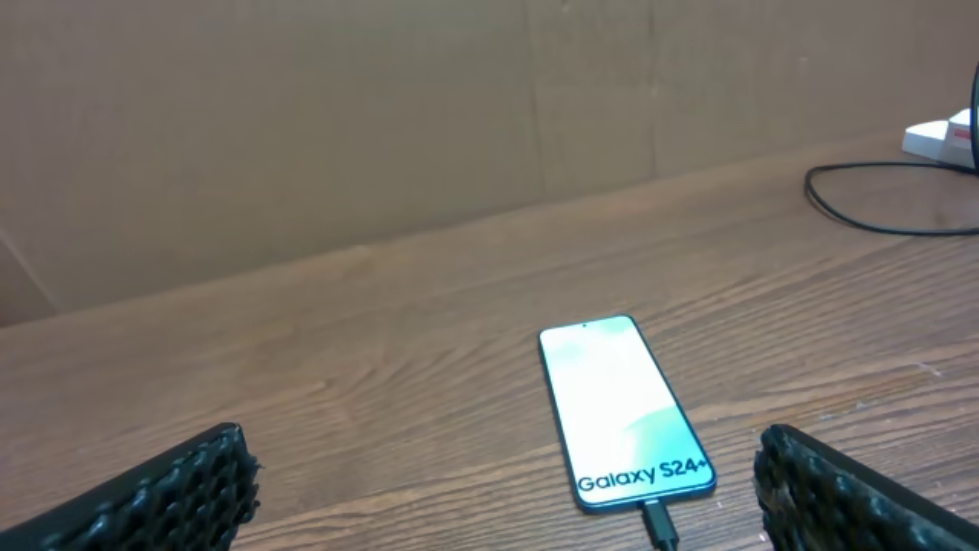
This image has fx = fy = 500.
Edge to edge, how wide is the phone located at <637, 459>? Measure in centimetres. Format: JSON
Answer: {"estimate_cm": 7.7}
